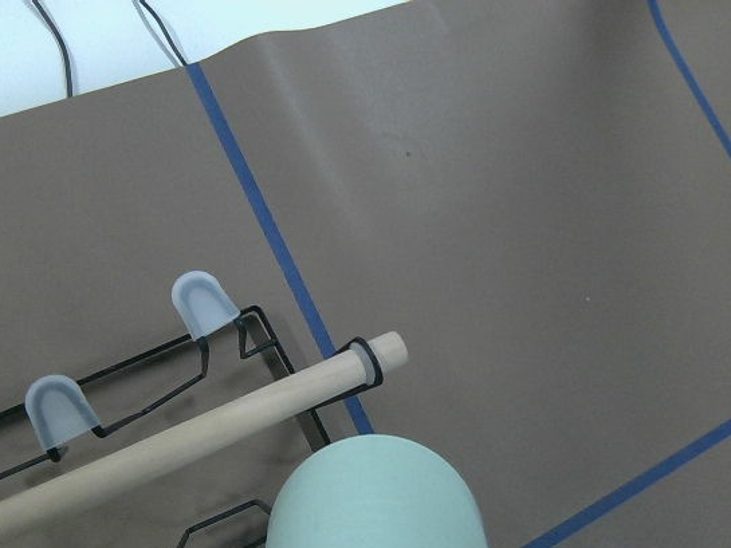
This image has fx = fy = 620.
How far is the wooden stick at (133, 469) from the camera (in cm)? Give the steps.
Physical size ≈ 1.2 cm
Edges: (124, 449), (140, 485)
Size in pixels = √((140 − 124)² + (485 − 449)²) = 39 px
Depth = focal length × physical size / size in pixels = 620 × 1.2 / 39 = 19.1 cm
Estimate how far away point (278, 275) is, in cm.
41.0
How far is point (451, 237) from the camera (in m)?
0.442
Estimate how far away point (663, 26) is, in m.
0.525
